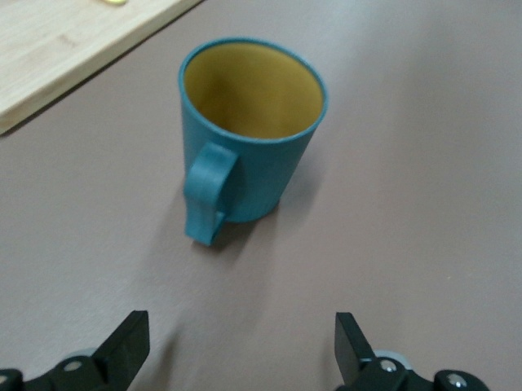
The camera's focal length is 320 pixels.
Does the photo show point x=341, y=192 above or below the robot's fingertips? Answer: above
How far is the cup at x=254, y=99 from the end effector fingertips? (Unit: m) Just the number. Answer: 0.144
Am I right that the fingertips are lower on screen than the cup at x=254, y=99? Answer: yes
